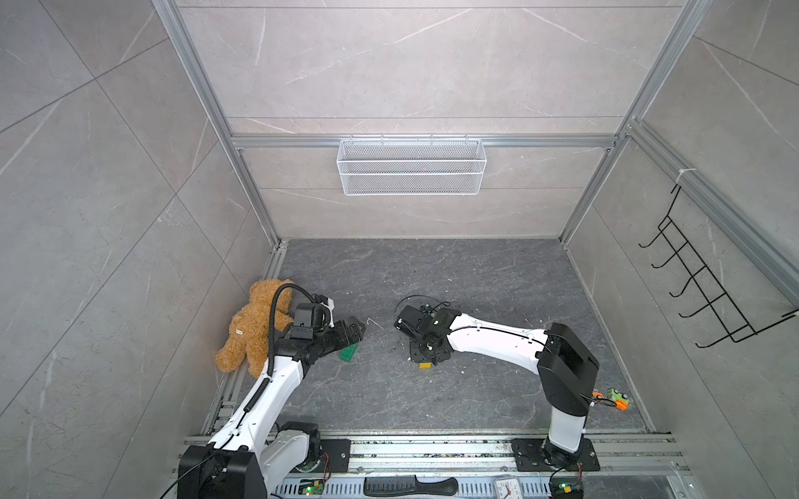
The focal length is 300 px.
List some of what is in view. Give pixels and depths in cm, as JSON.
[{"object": "long green lego brick", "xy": [347, 353], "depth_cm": 90.6}, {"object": "aluminium mounting rail", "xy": [638, 454], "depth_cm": 76.6}, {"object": "black wire hook rack", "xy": [735, 329], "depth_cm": 59.4}, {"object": "white wire mesh basket", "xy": [363, 172], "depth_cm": 95.6}]
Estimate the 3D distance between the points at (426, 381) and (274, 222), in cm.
84.5
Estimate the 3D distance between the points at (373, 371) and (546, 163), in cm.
86.9
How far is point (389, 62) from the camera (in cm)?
78.3
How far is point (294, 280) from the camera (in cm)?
111.4
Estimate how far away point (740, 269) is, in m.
0.626
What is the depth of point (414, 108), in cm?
87.3
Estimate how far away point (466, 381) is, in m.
0.874
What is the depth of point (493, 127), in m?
0.921
